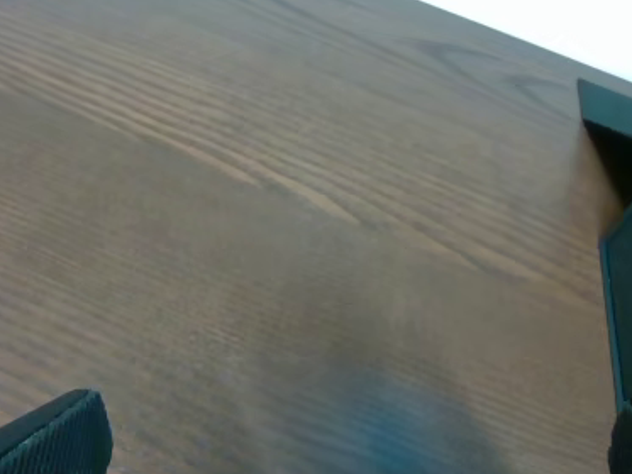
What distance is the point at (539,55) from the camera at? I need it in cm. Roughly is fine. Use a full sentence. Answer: The depth of the point at (539,55) is 54 centimeters.
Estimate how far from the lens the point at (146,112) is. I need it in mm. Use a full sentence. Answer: The camera sees the point at (146,112) at a depth of 349 millimeters.
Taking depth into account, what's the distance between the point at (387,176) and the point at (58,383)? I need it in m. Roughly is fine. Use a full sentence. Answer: In the real scene, the point at (387,176) and the point at (58,383) are separated by 0.22 meters, point to point.
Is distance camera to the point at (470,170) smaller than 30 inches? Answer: Yep
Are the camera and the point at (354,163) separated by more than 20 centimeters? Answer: Yep
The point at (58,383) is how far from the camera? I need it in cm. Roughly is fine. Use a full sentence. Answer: The point at (58,383) has a depth from the camera of 23 centimeters.
